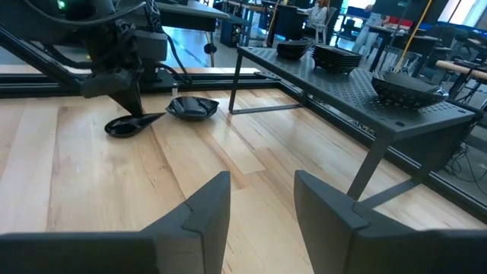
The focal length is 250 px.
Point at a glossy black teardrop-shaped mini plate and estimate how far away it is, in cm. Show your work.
Position in the image: (124, 126)
Edges: (105, 131), (154, 121)
Span in pixels = √((154 − 105)² + (131 − 121)²) = 50 px
Real span ≈ 7.7 cm
Distance from the camera = focal length × real span ÷ span in pixels = 250 × 7.7 ÷ 50 = 38.5 cm
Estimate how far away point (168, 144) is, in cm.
39.4
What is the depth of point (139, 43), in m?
0.359
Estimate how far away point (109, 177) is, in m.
0.311
